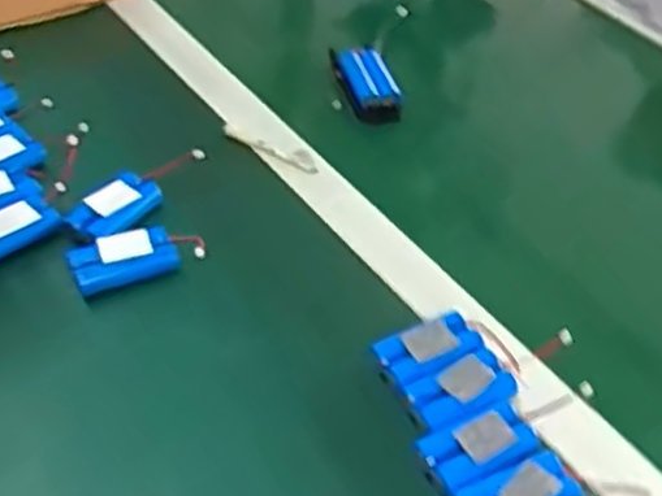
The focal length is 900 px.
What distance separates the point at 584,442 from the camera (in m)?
0.51

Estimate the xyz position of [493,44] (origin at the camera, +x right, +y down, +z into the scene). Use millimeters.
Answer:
(292, -365, 1607)

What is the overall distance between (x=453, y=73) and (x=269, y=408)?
119.7 centimetres

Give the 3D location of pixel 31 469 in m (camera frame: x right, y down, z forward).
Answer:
(-0.165, 0.123, 0.511)

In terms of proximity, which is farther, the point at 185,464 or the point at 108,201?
the point at 108,201

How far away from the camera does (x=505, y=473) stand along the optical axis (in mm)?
492

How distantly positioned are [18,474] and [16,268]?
0.17 m

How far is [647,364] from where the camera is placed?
1.48 metres

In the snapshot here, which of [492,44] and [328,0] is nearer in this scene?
[328,0]

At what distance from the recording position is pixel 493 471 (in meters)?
0.49

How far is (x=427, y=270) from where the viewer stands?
74.2 cm

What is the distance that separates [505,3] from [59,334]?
3.769 ft

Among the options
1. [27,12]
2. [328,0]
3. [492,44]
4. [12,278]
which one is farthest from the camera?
[492,44]

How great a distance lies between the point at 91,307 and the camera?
601 millimetres

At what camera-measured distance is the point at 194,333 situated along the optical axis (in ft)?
1.93

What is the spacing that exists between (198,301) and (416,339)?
0.490 feet

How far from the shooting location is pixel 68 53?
2.820 ft

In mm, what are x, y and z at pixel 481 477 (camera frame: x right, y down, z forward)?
(83, 126, 492)

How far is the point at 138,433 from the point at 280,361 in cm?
9.6

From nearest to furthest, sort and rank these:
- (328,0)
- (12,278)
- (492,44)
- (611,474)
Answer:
(611,474), (12,278), (328,0), (492,44)

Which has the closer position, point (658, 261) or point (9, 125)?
point (9, 125)

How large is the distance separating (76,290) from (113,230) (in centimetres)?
6.0

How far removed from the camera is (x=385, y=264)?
749 mm
